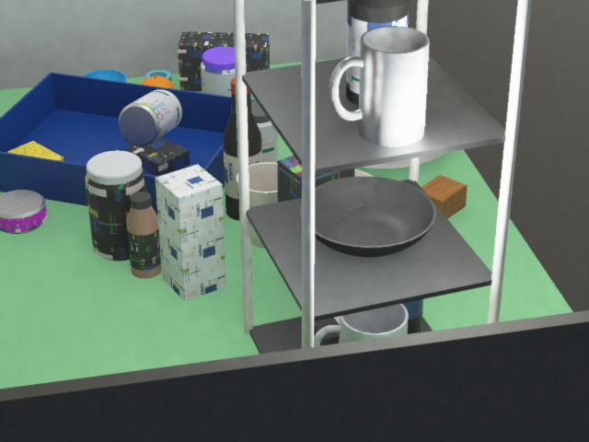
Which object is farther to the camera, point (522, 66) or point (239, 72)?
point (239, 72)

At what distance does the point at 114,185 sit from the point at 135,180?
0.03 metres

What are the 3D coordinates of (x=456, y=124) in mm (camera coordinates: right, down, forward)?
(183, -109, 1417)

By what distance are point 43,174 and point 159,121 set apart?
21.2cm

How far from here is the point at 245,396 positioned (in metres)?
1.34

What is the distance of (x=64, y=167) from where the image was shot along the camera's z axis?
2003 millimetres

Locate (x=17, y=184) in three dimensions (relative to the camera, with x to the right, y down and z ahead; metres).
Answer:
(-0.453, -0.060, 2.052)

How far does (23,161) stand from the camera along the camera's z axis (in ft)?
6.64

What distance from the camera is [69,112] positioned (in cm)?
230.6

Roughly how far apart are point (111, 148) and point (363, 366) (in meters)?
0.97

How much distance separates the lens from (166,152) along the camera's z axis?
2121 mm

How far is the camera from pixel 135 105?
2.08m

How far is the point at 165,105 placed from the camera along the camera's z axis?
2122 millimetres

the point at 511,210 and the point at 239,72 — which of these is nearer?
the point at 239,72

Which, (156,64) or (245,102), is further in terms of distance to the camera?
(156,64)

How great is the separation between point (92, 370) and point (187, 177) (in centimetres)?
30.0

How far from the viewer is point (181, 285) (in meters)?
1.80
